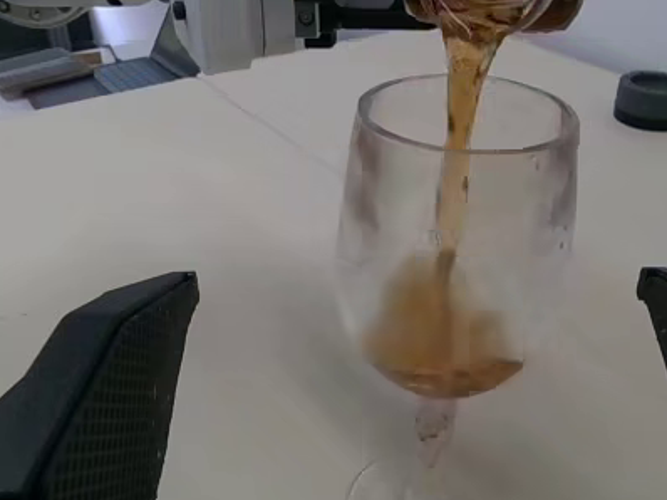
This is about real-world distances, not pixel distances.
How far is the point at (104,465) located from the point at (324,497)? Answer: roughly 23.3 centimeters
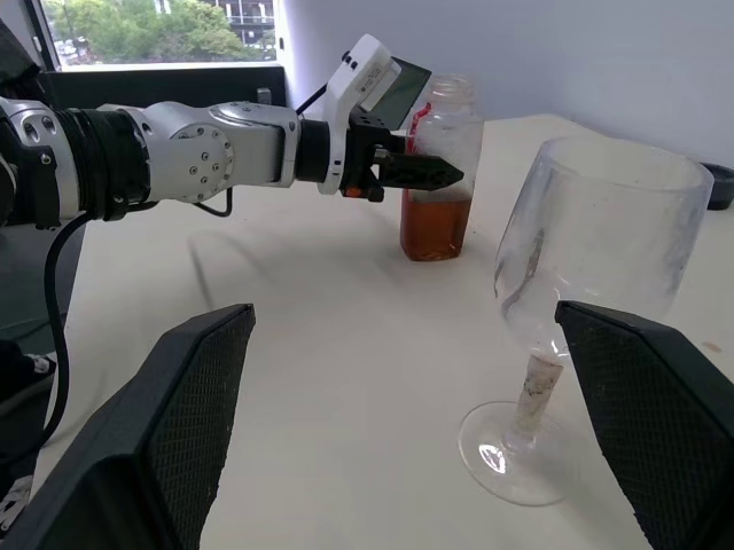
How far is the point at (449,244) located from the point at (76,292)? Answer: roughly 33.8 centimeters
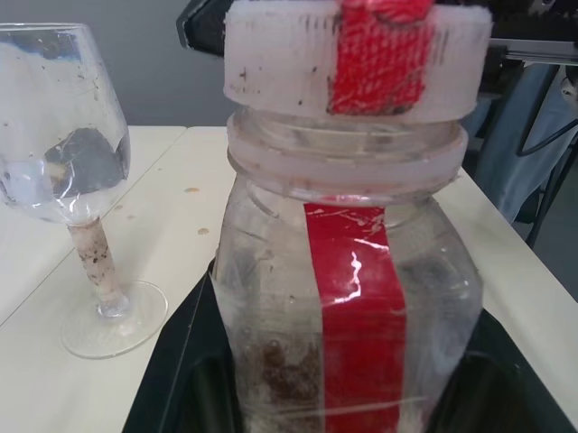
How far is the point at (470,211) located from the point at (244,367)? Answer: roughly 41.3 centimeters
